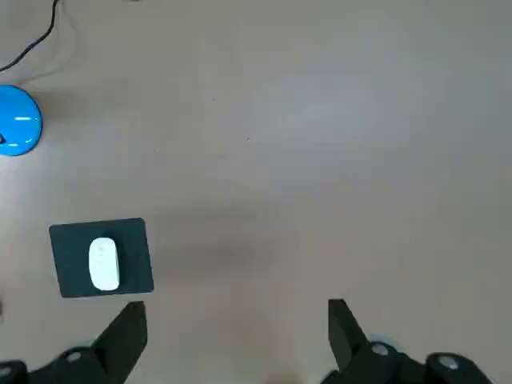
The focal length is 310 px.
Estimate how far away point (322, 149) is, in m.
0.620
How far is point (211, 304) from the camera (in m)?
0.672
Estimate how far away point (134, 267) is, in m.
0.664
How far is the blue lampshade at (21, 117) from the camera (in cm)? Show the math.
Physical size ≈ 12.7 cm
Edges: (21, 90), (21, 154)
Size in the image = 154 - 90 = 64 px
Distance = focal length × physical size / size in the image = 310 × 12.7 / 64 = 61.5 cm
